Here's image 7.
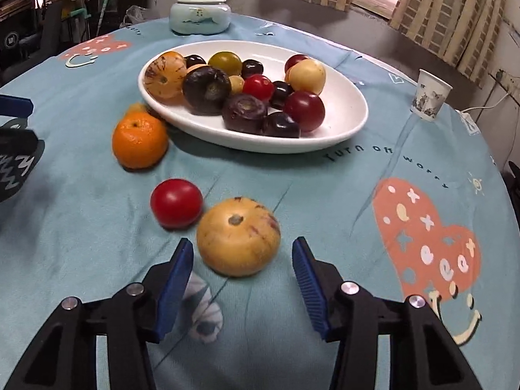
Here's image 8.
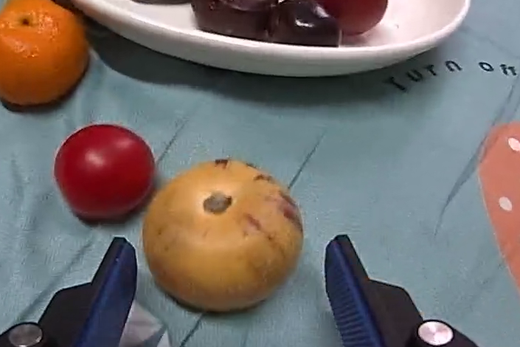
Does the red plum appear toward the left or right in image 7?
left
